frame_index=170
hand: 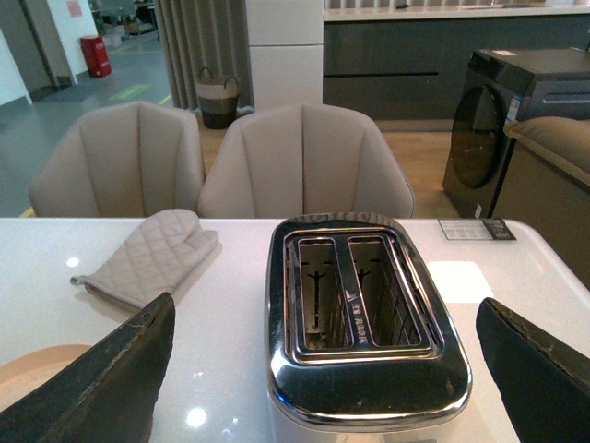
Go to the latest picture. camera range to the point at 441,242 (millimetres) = 708
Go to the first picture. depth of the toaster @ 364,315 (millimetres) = 307
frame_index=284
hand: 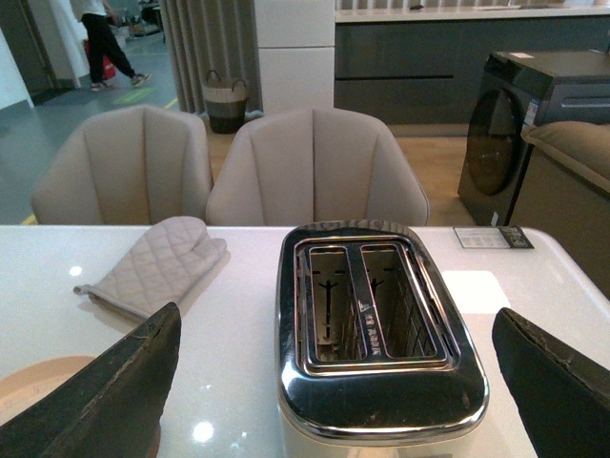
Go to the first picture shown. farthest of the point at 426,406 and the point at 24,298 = point at 24,298
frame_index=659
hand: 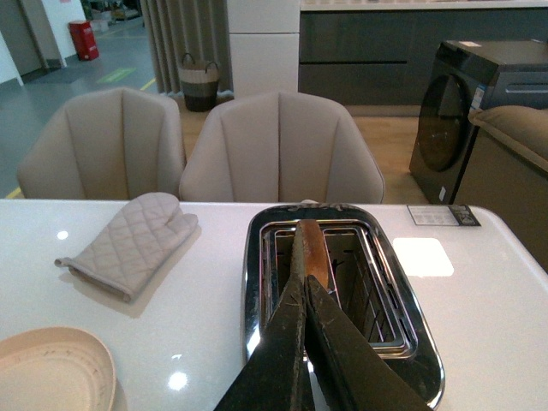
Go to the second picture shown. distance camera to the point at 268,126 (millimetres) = 880
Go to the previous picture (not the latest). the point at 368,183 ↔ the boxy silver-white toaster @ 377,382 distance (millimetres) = 685
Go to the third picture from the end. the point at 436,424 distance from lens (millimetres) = 240
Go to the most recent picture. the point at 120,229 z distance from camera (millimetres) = 631
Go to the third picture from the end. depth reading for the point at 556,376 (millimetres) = 73
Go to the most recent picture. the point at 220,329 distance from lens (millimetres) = 495
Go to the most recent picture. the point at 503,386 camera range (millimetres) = 426
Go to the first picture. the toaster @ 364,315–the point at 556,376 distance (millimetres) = 238
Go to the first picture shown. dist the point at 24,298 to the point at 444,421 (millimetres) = 643
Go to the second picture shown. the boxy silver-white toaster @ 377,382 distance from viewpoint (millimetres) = 262
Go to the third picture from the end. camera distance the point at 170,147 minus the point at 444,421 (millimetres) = 683
